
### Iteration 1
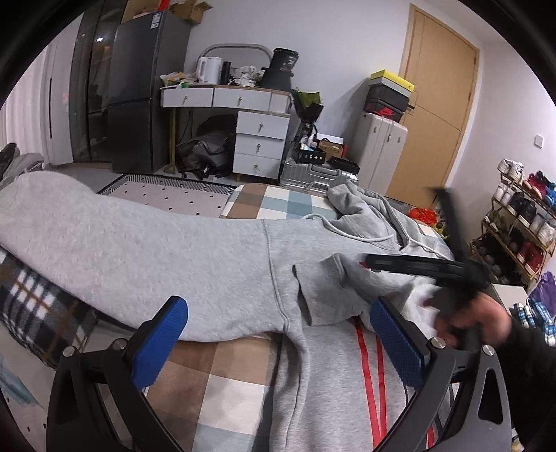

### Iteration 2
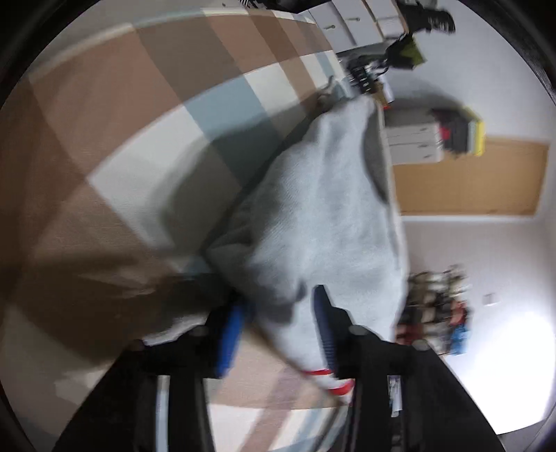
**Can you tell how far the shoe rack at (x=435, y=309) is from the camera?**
40.6 inches.

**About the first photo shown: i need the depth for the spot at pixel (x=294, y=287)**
11.3 inches.

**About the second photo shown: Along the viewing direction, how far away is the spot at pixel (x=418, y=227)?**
71.0 inches.

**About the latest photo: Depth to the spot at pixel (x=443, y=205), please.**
61.7 inches.

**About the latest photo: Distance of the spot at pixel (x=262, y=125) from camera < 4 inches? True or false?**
False.

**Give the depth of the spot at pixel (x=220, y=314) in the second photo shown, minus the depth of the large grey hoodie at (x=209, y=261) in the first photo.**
-7.1 inches.

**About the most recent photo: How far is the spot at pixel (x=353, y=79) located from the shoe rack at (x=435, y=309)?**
54.7 inches.

